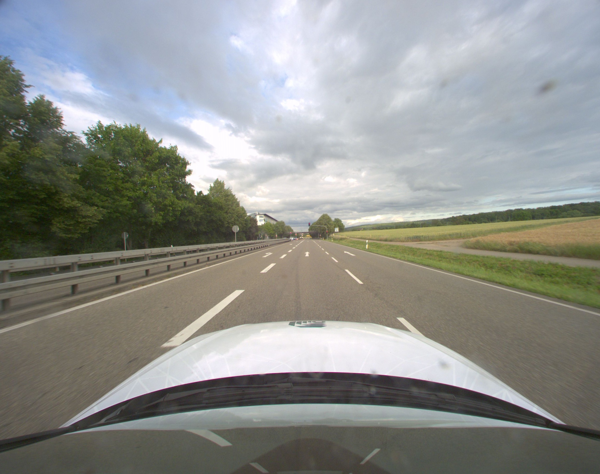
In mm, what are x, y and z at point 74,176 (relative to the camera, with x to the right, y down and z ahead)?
(-14881, -3767, 14572)

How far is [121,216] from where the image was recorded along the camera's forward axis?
21157mm

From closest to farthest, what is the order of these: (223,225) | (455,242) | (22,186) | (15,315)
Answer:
(15,315), (22,186), (455,242), (223,225)

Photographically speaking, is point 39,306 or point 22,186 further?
point 22,186

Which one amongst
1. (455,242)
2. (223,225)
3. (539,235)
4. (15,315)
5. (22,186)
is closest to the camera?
(15,315)

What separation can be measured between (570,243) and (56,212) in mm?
32144

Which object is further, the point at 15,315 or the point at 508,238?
the point at 508,238

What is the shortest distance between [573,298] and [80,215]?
24.8 meters

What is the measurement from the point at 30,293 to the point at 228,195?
45589mm

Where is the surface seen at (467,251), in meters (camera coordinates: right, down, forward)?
(13.02, 1.21, 17.93)

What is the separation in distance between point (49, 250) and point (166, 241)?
1239 cm

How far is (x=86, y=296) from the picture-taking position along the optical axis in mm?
5547

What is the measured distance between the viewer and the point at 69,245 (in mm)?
17588

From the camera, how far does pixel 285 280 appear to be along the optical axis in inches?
304

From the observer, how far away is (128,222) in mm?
23937

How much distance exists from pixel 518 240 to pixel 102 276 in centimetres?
2295

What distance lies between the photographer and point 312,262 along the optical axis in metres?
12.8

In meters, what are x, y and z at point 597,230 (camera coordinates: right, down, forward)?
(25.69, -0.48, 19.65)

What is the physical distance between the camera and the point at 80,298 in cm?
542

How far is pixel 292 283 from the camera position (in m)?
7.09

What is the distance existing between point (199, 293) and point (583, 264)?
47.5ft

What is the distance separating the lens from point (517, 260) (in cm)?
1157

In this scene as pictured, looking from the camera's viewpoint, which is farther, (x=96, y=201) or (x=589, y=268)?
(x=96, y=201)
